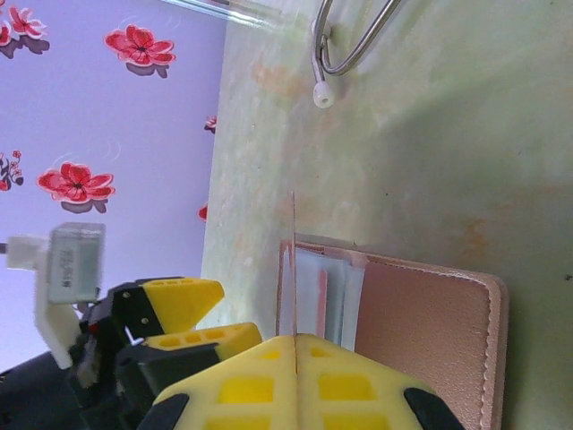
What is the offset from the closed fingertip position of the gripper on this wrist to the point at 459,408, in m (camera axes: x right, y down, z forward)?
(0.047, 0.018, 0.005)

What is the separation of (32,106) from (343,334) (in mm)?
669

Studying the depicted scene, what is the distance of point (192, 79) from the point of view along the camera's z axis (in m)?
0.674

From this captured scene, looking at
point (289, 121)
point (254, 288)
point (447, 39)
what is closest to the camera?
point (447, 39)

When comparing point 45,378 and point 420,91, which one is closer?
point 420,91

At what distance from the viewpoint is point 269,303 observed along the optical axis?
266mm

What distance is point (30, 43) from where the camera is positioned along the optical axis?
580 mm

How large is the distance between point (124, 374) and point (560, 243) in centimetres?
17.5

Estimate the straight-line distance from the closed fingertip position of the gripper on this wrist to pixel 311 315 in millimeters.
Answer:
91

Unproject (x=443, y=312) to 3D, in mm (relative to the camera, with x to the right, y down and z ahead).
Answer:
(47, 30, 106)

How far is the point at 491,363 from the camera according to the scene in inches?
3.58

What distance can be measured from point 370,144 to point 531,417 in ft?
0.374

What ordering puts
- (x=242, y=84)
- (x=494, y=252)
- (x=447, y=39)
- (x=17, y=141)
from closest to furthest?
1. (x=494, y=252)
2. (x=447, y=39)
3. (x=242, y=84)
4. (x=17, y=141)

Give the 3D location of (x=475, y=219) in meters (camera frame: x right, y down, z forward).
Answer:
(0.056, 0.001, 0.104)

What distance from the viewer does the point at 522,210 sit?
91 mm

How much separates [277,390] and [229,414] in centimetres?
1.0

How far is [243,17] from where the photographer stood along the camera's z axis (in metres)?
0.479

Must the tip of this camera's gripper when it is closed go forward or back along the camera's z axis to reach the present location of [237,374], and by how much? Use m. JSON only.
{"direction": "back", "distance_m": 0.022}

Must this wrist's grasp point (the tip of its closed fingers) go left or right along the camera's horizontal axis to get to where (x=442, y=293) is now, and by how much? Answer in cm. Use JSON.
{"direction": "right", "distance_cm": 4.6}

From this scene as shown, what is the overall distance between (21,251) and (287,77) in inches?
8.50

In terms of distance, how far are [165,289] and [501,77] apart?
0.852 feet

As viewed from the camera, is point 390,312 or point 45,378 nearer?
point 390,312

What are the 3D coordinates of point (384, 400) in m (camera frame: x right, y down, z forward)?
(0.017, 0.032, 0.060)

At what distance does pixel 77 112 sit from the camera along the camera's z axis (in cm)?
60.6

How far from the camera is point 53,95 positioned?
59.2 centimetres

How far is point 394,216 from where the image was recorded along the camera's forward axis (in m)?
0.139

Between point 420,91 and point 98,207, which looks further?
point 98,207
